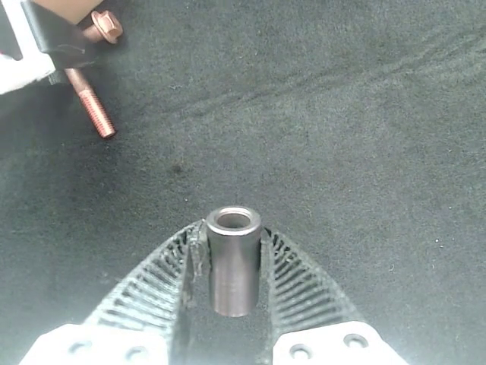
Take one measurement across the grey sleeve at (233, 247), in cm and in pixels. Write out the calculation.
Actual span ≈ 4.1 cm
Edge pixels: (233, 206), (233, 316)
Apparent span = 316 − 206 = 110 px
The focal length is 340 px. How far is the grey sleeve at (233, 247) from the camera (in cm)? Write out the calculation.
Distance = focal length × actual span ÷ apparent span = 340 × 4.1 ÷ 110 = 12.7 cm
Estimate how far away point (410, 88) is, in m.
0.200
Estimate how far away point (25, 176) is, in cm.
23.5
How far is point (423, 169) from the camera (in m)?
0.196
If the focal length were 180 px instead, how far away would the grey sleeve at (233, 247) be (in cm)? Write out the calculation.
Distance = focal length × actual span ÷ apparent span = 180 × 4.1 ÷ 110 = 6.7 cm
